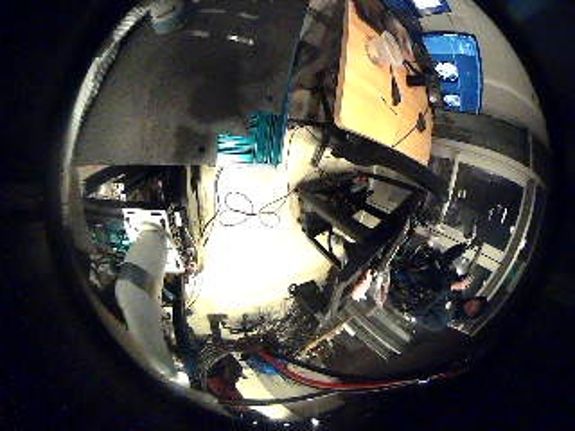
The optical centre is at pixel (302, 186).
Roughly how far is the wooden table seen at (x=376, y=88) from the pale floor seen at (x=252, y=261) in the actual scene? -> about 157.4 centimetres
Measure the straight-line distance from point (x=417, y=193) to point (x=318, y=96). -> about 113.8 centimetres
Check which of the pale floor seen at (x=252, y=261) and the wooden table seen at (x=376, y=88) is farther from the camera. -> the pale floor
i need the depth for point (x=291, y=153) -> about 112.5 centimetres
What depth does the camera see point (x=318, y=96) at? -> about 110.3 centimetres
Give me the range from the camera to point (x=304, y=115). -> about 109.0 centimetres
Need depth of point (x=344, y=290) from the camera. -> about 39.7 centimetres
